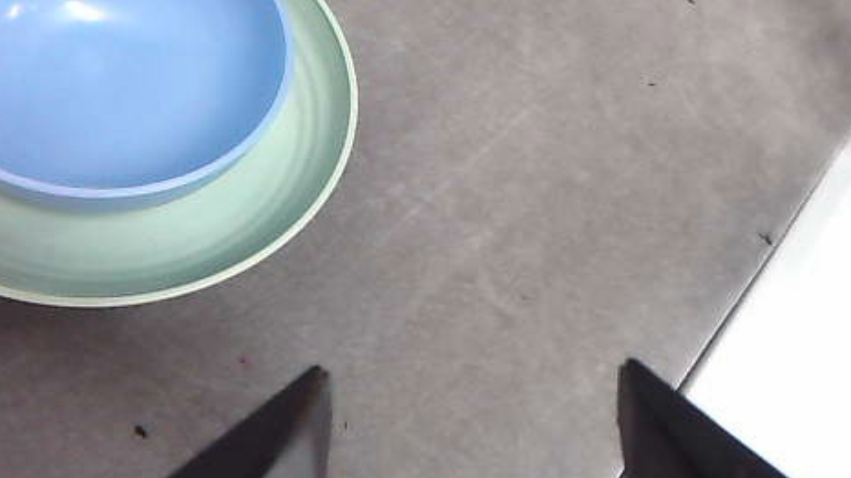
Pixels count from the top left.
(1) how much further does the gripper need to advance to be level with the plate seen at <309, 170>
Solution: 20.5 centimetres
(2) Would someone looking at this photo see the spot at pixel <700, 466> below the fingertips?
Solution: Yep
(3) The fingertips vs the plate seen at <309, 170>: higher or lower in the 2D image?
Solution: Lower
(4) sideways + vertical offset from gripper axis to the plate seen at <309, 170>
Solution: 6.8 centimetres left, then 3.7 centimetres down
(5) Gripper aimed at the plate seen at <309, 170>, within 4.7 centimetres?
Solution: Nope
